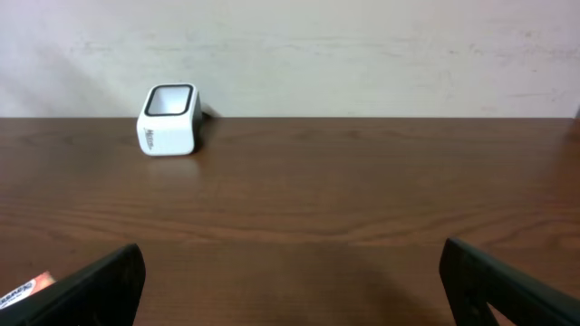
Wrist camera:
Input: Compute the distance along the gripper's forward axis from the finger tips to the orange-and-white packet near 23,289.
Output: 12.3 centimeters
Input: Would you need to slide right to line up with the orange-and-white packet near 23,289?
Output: no
